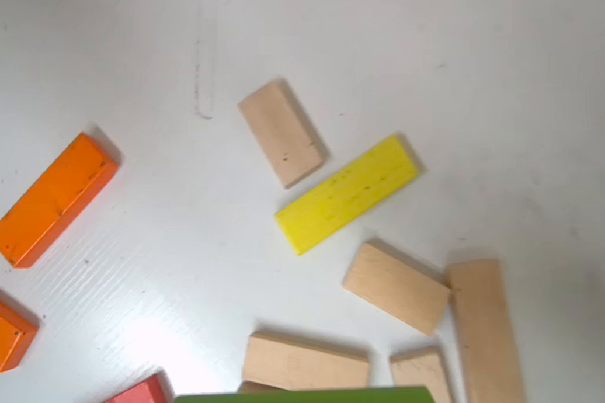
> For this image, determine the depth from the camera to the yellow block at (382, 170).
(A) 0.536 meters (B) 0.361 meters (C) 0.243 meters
(C) 0.243 meters
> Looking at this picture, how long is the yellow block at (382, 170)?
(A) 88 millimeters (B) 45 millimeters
(A) 88 millimeters
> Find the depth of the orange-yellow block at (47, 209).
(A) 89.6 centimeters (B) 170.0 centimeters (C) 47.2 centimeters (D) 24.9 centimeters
(D) 24.9 centimeters
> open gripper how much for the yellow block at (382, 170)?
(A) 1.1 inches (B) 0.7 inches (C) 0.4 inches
(A) 1.1 inches
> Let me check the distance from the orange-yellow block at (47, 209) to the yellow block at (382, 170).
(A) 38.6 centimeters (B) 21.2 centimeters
(B) 21.2 centimeters
